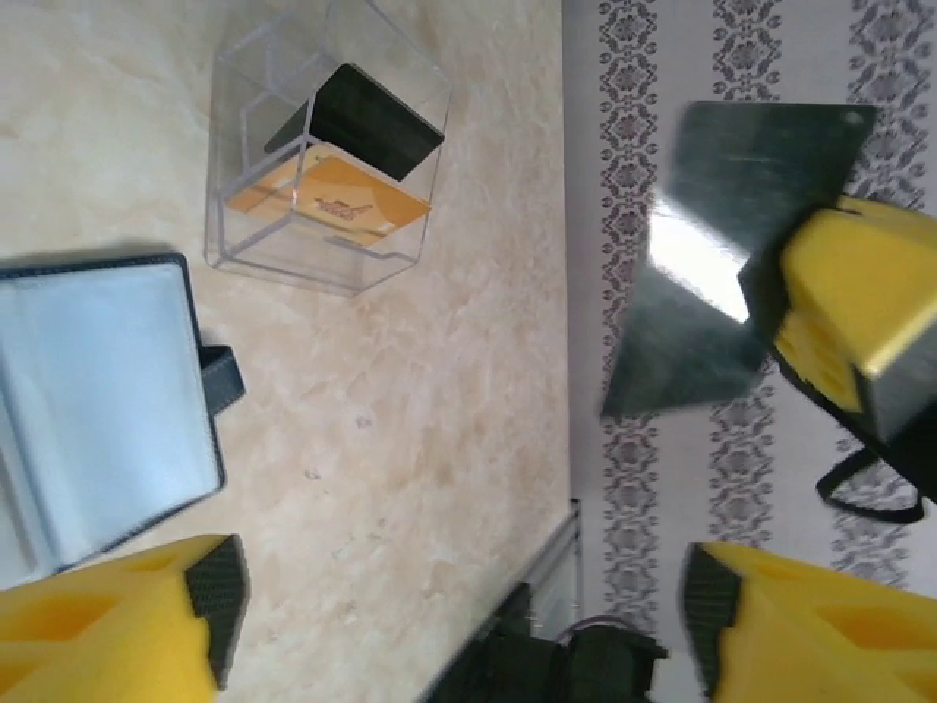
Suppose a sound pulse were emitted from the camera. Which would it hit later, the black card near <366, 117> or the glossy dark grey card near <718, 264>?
the black card
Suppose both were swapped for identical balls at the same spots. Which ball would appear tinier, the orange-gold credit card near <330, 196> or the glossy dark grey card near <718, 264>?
the orange-gold credit card
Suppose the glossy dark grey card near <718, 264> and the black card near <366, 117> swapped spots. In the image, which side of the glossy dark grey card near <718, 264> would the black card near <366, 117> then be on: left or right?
right
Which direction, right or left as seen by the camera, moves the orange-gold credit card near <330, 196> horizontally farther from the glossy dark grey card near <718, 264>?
left
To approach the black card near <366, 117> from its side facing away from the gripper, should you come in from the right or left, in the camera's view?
left
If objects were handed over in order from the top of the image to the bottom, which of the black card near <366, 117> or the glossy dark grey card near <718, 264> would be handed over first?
the black card
